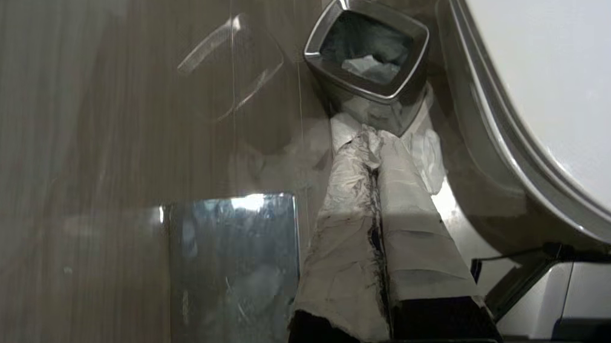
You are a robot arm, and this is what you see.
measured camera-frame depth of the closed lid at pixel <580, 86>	50 cm
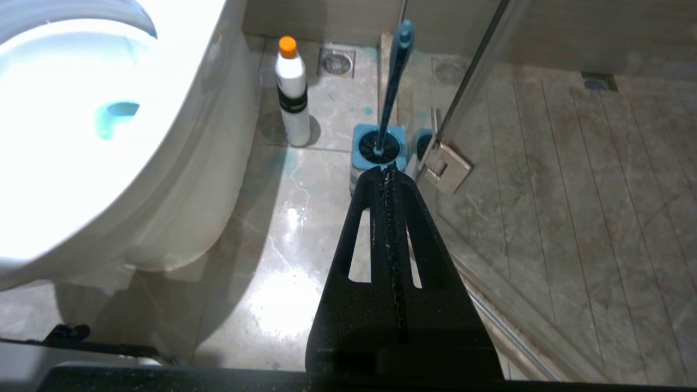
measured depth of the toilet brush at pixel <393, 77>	49 cm
